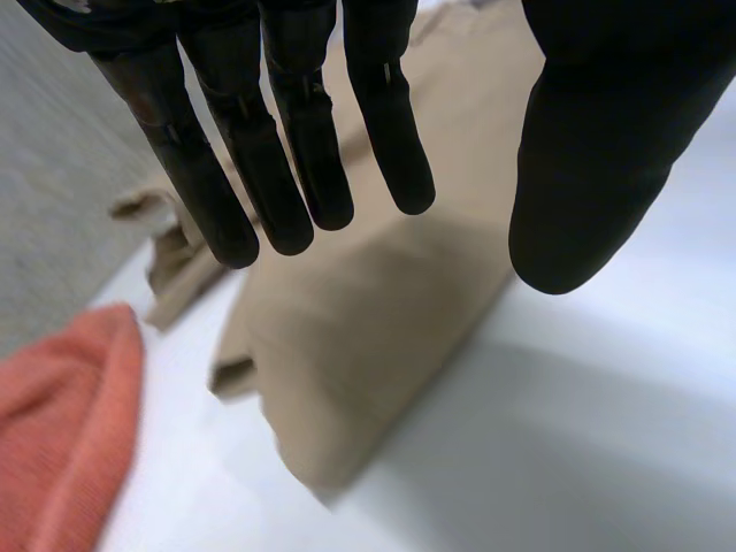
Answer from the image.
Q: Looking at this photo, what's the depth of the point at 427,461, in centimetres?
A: 16.7
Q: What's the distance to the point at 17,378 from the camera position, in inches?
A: 13.6
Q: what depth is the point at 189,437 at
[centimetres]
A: 25.8
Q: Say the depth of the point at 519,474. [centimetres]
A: 14.9
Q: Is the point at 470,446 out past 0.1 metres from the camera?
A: yes
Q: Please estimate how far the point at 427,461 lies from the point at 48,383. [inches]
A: 12.5
